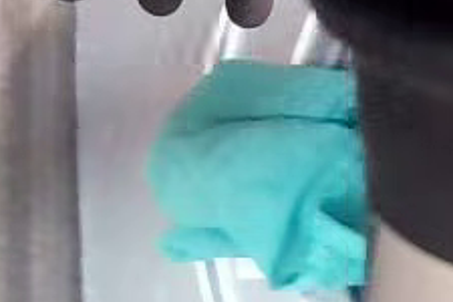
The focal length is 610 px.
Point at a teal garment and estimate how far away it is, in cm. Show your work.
Position in the image: (256, 158)
Edges: (257, 63), (257, 262)
Apparent size = 262 - 63 = 199 px
Actual size ≈ 11.7 cm
Depth = focal length × actual size / apparent size = 610 × 11.7 / 199 = 35.9 cm
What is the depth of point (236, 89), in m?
0.37
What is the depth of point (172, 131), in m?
0.40
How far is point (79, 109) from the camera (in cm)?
56.1
